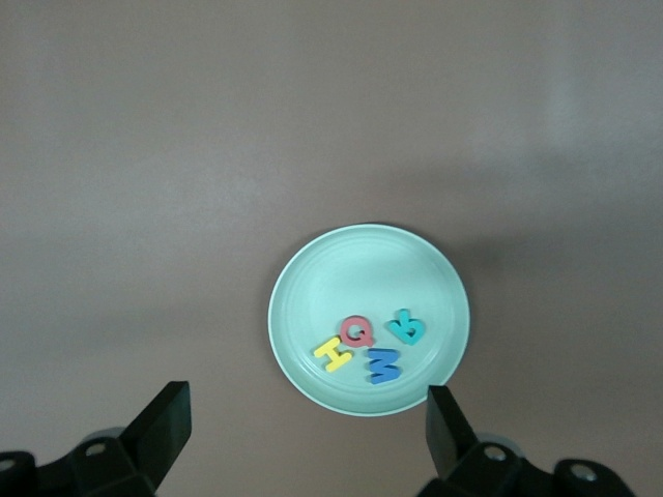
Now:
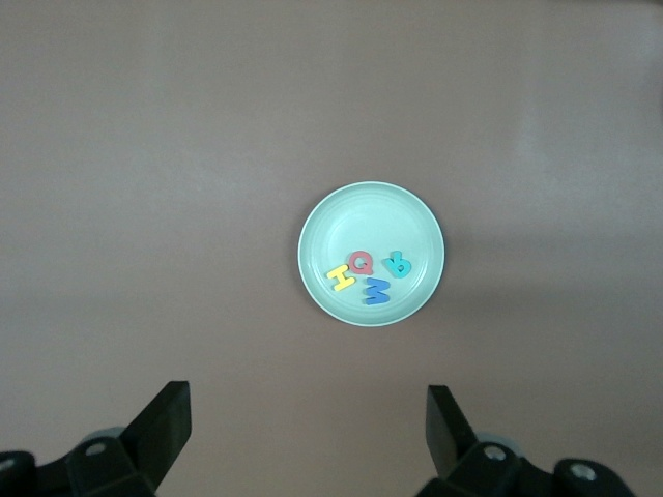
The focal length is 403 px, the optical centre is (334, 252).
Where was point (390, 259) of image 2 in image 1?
[395, 321]
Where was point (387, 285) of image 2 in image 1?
[397, 355]
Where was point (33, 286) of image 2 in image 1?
out of view
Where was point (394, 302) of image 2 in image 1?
[408, 376]
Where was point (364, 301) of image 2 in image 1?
[368, 379]
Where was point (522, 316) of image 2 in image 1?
[583, 369]
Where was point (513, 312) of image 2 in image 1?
[570, 365]
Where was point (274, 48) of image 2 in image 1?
[193, 55]
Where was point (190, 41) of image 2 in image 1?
[77, 64]
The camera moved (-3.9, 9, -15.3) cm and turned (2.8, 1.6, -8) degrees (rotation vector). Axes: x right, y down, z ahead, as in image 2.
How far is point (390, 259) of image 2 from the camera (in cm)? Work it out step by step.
In image 1: (395, 321)
Lens distortion: small
Without the rotation = (395, 321) rotated by (-2.8, -1.6, 8) degrees = (373, 348)
Parallax in y = 348 - 259 = 89 px
Pixels from centre = 348 - 252 = 96 px
Depth = (focal length * move down - pixels from centre * move ahead) / parallax = (403 * 9 - 96 * (-15.3)) / 89 = (3627 - (-1468.8)) / 89 = 5095.8 / 89 = 57.3 cm
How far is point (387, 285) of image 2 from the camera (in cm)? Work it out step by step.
In image 1: (397, 355)
Lens distortion: small
Without the rotation = (397, 355) rotated by (-2.8, -1.6, 8) degrees = (370, 383)
Parallax in y = 383 - 285 = 98 px
Pixels from centre = 383 - 252 = 131 px
Depth = (focal length * move down - pixels from centre * move ahead) / parallax = (403 * 9 - 131 * (-15.3)) / 98 = (3627 - (-2004.3)) / 98 = 5631.3 / 98 = 57.5 cm
